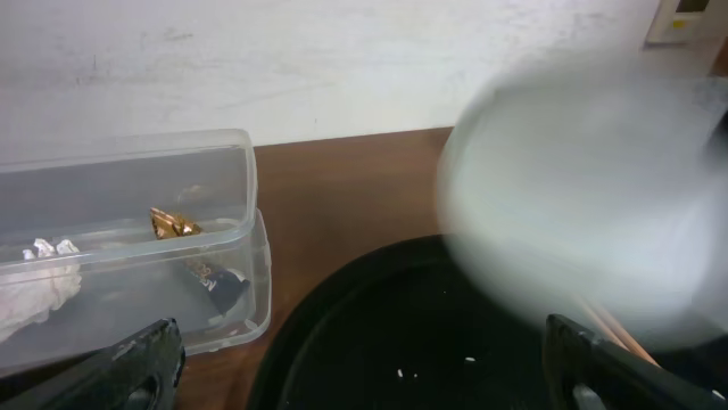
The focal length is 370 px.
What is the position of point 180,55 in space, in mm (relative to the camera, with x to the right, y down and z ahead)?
(-256, -209, 509)

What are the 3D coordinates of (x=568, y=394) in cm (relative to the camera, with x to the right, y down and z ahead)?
(4.7, 4.3, 8.4)

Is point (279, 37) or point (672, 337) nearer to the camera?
point (672, 337)

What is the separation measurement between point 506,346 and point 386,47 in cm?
48.1

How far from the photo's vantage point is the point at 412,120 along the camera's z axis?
2.215 feet

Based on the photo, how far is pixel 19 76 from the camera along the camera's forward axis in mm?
466

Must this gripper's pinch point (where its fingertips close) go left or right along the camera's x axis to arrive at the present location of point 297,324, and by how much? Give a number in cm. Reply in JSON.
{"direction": "left", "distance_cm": 5.1}

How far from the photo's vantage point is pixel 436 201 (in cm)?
48.3

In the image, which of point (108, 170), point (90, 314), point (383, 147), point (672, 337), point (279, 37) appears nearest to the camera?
point (90, 314)

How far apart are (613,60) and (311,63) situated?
0.625 m

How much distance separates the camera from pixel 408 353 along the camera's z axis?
0.285 metres

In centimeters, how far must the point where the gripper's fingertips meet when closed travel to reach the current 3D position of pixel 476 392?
20.8

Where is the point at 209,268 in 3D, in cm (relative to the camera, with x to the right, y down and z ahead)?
(-10.5, 4.2, 25.0)

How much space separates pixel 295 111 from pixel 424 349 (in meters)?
0.439

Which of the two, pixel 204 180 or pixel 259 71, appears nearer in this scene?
pixel 204 180

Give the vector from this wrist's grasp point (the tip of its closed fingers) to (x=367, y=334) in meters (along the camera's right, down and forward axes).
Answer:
(0.004, 0.070, 0.203)

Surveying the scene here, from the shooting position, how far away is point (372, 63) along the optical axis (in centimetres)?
60.0

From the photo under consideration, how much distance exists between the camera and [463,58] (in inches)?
25.39

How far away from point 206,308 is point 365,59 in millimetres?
461

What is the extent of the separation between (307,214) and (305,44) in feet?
0.899

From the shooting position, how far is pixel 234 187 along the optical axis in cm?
41.3

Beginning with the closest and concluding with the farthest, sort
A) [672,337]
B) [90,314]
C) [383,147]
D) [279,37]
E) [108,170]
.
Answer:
[90,314], [672,337], [108,170], [279,37], [383,147]

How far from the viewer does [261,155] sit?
58.2 centimetres

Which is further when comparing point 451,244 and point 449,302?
point 451,244

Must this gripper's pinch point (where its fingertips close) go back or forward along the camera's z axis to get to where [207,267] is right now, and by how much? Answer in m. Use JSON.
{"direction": "forward", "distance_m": 0.154}

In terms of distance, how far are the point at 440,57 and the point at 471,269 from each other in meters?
0.413

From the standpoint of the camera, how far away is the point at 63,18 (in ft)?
1.477
